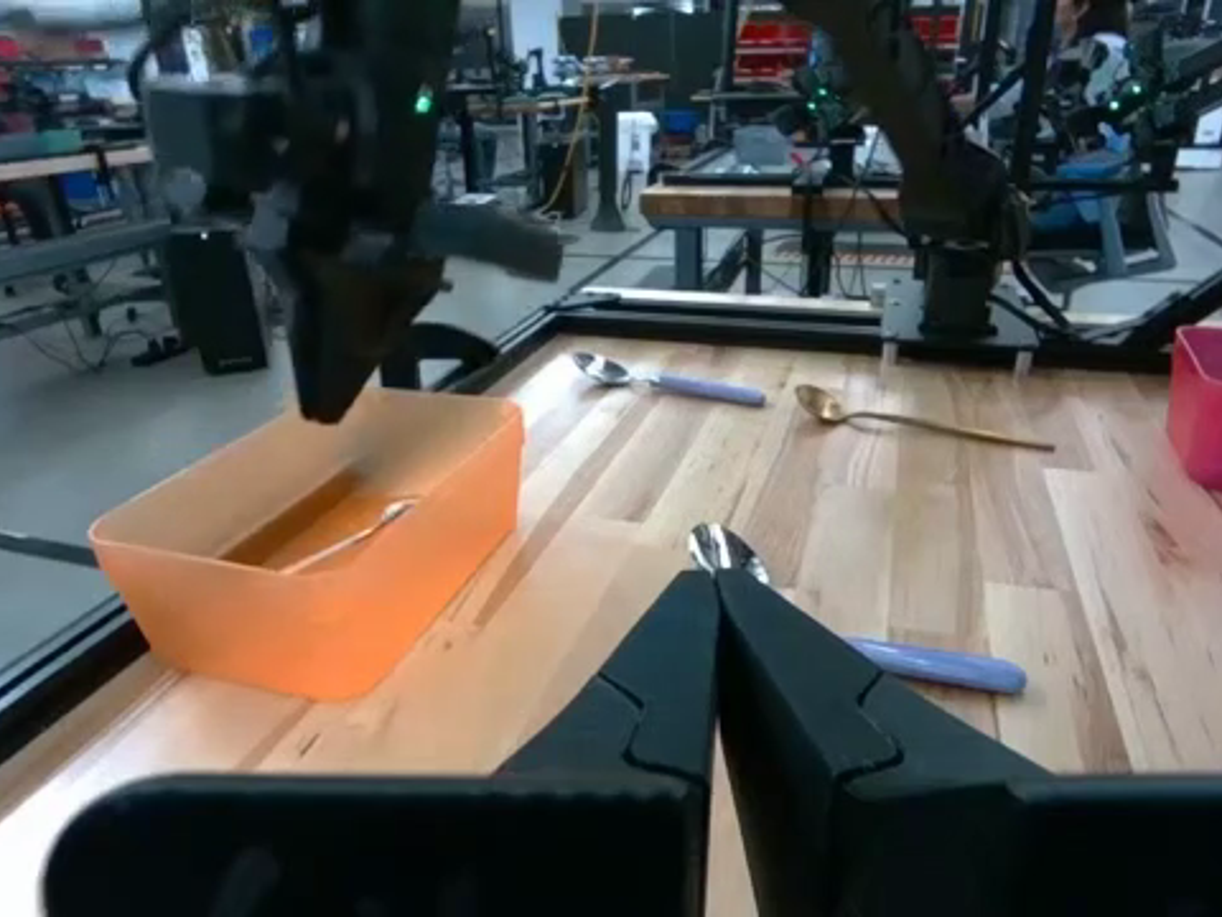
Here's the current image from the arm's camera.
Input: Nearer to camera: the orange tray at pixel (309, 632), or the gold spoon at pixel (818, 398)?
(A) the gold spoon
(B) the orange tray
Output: (B) the orange tray
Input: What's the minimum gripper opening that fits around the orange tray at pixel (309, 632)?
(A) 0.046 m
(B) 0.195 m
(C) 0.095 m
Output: (B) 0.195 m
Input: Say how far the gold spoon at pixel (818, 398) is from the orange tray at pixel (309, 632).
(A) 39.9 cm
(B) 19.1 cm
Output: (A) 39.9 cm
